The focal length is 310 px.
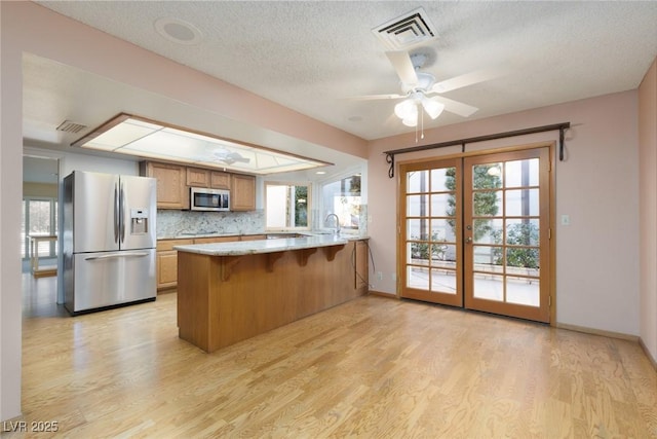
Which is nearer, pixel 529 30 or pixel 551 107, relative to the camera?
pixel 529 30

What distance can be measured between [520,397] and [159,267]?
4.69 m

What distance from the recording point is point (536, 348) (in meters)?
2.80

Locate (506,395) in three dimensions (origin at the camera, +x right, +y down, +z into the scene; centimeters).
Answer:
(118, 117, 205)

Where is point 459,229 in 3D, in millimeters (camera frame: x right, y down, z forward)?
(1678, 132, 3953)

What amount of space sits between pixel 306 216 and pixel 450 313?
11.7 feet

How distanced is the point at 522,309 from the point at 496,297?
11.1 inches

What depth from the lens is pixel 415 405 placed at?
6.35 feet

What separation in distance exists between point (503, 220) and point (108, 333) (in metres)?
4.49

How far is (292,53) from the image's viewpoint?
232cm

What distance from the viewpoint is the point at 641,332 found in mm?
2877

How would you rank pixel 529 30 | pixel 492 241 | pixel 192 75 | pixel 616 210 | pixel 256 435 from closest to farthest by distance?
pixel 256 435, pixel 529 30, pixel 192 75, pixel 616 210, pixel 492 241

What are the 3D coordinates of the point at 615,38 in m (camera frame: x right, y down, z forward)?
(1.96, -1.24, 2.11)

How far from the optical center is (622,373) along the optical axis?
7.64 ft

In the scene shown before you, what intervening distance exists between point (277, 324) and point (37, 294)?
4.29m

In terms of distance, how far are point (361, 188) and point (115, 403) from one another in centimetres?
393

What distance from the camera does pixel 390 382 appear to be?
2.20m

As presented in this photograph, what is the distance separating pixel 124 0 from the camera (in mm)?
1772

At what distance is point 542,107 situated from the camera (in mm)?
3393

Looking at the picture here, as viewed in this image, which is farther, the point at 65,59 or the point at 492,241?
the point at 492,241

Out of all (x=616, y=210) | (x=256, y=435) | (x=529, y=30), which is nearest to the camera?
(x=256, y=435)

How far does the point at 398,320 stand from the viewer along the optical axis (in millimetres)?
3561

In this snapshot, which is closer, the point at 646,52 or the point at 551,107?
the point at 646,52
